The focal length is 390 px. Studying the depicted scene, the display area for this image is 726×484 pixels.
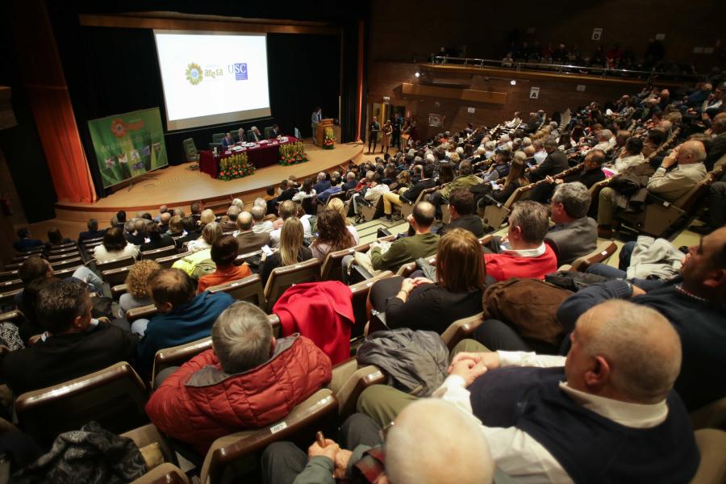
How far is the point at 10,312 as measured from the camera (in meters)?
2.93

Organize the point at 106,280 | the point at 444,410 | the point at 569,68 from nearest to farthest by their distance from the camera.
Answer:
the point at 444,410, the point at 106,280, the point at 569,68

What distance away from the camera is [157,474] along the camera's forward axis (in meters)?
1.24

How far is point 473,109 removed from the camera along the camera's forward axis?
13.8 metres

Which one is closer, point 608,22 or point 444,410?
point 444,410

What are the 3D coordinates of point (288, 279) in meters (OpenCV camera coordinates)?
(-0.58, 0.29, 3.08)

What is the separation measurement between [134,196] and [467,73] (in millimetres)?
11000

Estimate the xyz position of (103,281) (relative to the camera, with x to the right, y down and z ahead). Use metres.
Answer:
(-2.76, 0.42, 4.19)

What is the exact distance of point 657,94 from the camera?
9.68 m

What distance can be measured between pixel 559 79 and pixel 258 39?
9.49 m

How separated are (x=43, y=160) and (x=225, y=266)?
26.4ft

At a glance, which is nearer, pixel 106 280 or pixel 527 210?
pixel 527 210

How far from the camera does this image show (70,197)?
8.87 metres

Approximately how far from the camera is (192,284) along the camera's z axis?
2324 mm

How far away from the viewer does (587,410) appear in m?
1.06

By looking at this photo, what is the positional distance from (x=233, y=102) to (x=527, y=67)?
9737 mm

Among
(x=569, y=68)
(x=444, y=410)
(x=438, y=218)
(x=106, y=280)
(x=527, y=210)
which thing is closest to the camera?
(x=444, y=410)

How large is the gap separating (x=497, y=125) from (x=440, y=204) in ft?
31.4

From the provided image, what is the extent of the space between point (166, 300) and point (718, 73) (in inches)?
551

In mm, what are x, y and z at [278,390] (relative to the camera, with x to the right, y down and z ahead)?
(-302, 533, 1408)

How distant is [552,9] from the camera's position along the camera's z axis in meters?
13.8

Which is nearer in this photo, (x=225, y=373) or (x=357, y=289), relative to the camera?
(x=225, y=373)

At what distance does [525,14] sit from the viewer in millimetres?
14320
